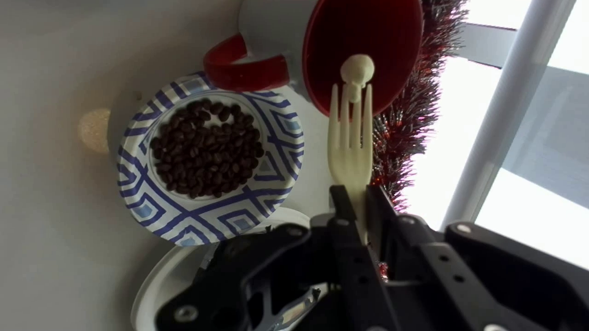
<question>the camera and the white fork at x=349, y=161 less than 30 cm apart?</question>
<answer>yes</answer>
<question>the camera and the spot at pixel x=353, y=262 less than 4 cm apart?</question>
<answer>no</answer>
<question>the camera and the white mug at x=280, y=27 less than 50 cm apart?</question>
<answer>yes</answer>
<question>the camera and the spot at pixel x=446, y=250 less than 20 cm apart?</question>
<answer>yes</answer>
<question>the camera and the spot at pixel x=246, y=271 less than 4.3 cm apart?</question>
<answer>no</answer>
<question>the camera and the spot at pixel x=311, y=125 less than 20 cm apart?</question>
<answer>no</answer>
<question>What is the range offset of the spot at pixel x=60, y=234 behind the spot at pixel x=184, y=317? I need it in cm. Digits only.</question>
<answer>18</answer>
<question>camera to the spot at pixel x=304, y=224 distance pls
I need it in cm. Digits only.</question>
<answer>37</answer>
